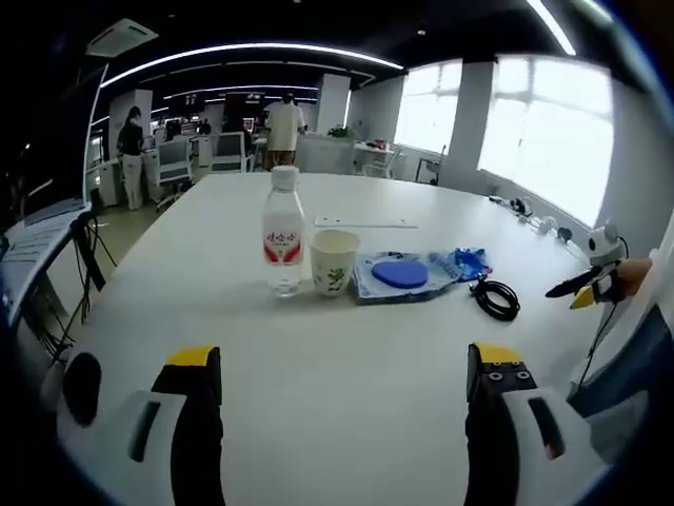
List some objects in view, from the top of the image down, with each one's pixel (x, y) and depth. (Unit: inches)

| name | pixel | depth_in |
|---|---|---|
| black monitor | [173, 130] | 74.6 |
| office chair | [230, 155] | 85.9 |
| office chair | [434, 167] | 109.6 |
| office chair | [174, 169] | 79.0 |
| office chair | [376, 169] | 110.9 |
| clear plastic water bottle | [283, 214] | 9.6 |
| white ruler | [321, 221] | 21.5 |
| white paper cup | [334, 252] | 10.9 |
| blue plastic package | [472, 263] | 17.8 |
| blue oval object | [401, 274] | 14.8 |
| coiled black cable | [480, 290] | 14.1 |

